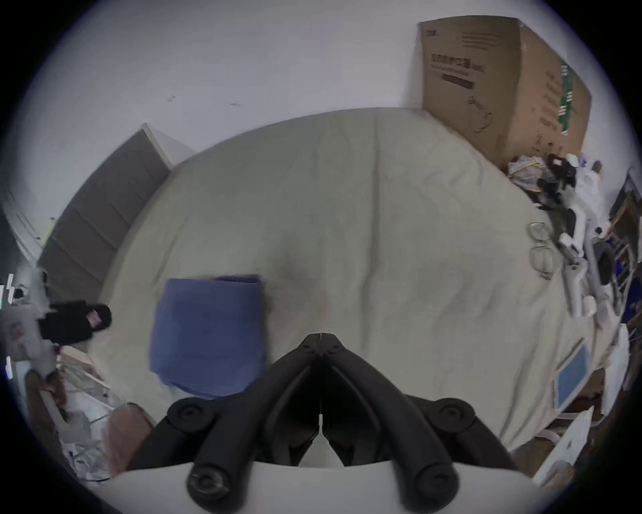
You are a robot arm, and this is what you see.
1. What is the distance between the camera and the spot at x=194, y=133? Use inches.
29.9 in
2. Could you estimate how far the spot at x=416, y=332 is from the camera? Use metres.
0.202 m
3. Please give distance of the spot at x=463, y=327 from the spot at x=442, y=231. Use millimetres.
159 mm
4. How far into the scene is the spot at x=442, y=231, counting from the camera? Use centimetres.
27.3 cm
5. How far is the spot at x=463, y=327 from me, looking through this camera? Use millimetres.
189 mm
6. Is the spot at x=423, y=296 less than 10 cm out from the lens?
no
